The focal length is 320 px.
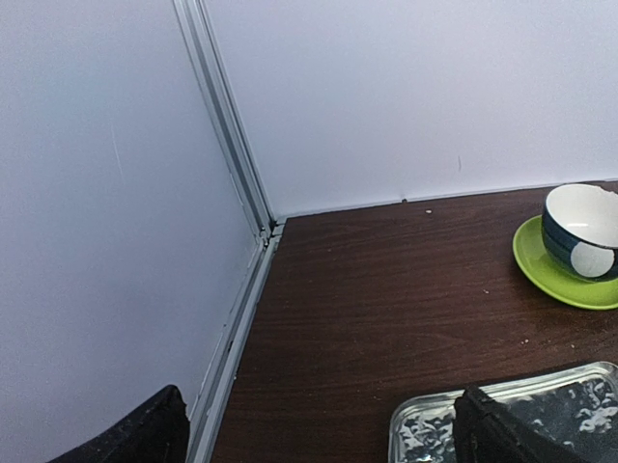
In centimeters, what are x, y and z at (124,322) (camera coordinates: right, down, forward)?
(-15.2, 6.4, 22.0)

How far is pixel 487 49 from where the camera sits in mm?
341

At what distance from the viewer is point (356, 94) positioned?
405 millimetres

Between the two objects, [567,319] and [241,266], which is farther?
[241,266]

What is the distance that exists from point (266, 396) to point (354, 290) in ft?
0.458

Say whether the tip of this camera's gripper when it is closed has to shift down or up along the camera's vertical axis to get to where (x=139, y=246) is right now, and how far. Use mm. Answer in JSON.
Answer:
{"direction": "up", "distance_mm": 48}

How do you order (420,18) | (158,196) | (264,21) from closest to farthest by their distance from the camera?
(158,196) → (420,18) → (264,21)

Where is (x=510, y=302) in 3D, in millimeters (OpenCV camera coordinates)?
(181, 57, 264)

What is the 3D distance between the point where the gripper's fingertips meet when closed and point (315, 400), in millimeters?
160

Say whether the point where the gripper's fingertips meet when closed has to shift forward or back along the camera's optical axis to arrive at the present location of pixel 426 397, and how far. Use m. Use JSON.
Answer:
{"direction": "forward", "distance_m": 0.112}

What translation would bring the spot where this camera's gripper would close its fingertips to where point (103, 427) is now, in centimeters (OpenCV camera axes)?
(-15.2, 7.9, 7.6)

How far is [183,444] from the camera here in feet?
0.299

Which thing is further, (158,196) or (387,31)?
(387,31)

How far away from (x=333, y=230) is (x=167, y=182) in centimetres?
22.2

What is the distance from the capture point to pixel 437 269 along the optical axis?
0.325 metres

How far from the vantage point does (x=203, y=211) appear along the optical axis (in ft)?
1.225

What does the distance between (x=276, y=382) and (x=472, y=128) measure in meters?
0.406

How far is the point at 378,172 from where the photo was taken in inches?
18.25

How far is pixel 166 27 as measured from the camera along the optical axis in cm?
30.9

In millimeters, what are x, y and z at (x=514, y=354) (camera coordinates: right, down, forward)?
(160, 92, 220)

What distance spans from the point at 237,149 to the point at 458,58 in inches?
13.23

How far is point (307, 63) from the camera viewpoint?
38.9 cm

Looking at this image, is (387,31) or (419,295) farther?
(387,31)

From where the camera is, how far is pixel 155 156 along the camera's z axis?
290mm

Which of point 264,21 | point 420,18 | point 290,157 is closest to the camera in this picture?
point 420,18

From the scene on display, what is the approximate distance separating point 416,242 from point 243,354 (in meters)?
0.230

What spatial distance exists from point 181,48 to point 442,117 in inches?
14.26
